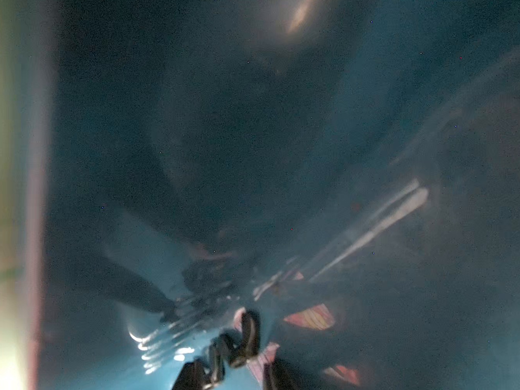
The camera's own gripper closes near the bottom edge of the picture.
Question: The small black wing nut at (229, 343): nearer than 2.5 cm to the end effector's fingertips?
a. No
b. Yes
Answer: b

